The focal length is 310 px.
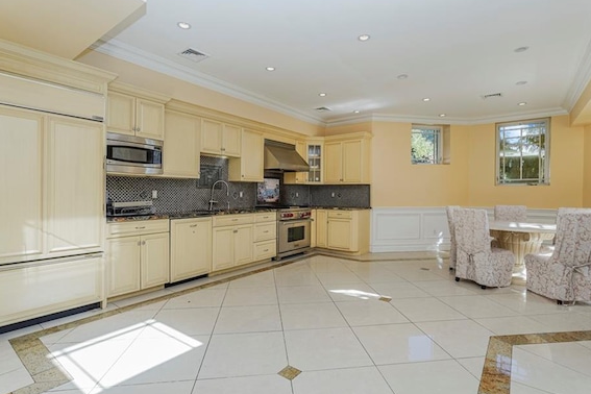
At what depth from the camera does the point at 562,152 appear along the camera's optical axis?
225 inches

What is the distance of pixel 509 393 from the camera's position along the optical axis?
1.84 metres

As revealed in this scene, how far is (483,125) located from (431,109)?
1451 millimetres

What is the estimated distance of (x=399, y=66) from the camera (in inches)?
154

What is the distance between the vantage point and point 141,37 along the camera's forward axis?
327 centimetres

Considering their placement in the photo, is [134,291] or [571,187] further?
[571,187]

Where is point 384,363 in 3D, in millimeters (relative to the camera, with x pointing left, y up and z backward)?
(-621, -1163, -2167)

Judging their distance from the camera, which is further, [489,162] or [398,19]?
[489,162]

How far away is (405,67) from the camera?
3938 millimetres

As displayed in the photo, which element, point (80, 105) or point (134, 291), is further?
point (134, 291)

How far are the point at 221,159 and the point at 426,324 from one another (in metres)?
3.75

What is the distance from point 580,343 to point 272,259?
4.02 meters

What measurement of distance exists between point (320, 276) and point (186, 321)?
2.09 meters

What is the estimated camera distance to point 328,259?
565cm

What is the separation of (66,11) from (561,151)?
751 centimetres

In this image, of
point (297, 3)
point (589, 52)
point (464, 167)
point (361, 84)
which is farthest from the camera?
point (464, 167)

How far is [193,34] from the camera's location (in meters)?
3.22

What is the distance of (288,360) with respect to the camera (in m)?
2.21

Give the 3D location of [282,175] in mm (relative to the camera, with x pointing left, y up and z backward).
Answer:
(254, 440, -6352)

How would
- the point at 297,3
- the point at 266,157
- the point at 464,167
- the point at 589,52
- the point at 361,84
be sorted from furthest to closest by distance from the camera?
the point at 464,167 > the point at 266,157 > the point at 361,84 > the point at 589,52 > the point at 297,3

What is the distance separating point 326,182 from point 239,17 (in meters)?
4.04

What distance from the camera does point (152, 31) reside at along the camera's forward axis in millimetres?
3156

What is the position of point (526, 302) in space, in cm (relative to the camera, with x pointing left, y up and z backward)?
(-257, -117, -340)
